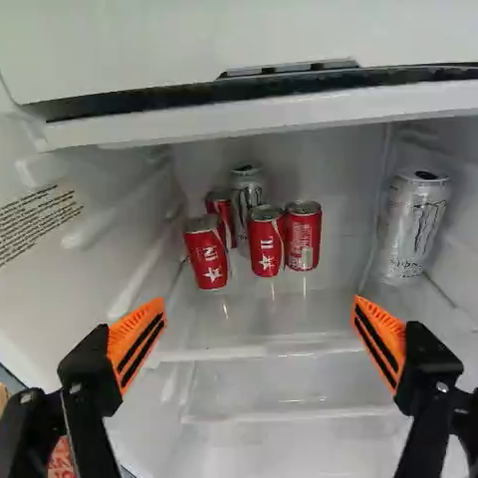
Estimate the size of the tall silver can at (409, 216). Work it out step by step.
Physical size ≈ 15.6 cm
Endpoints: (388, 282), (426, 168)
Size in the image = √((426 − 388)² + (282 − 168)²) = 120 px
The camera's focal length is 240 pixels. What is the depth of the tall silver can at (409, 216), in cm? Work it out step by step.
Depth = focal length × physical size ÷ size in the image = 240 × 15.6 ÷ 120 = 31.2 cm
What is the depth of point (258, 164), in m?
0.423
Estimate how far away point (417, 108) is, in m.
0.150
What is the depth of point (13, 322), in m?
0.140
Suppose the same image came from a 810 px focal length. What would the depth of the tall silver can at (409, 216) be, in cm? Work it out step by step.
Depth = focal length × physical size ÷ size in the image = 810 × 15.6 ÷ 120 = 105.3 cm
